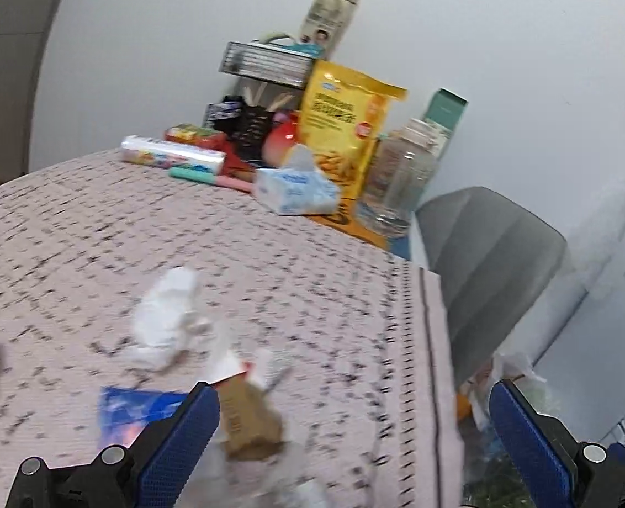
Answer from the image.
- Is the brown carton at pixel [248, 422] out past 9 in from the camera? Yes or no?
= No
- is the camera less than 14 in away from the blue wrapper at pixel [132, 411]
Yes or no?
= Yes
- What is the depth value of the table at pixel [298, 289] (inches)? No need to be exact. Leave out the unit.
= 15
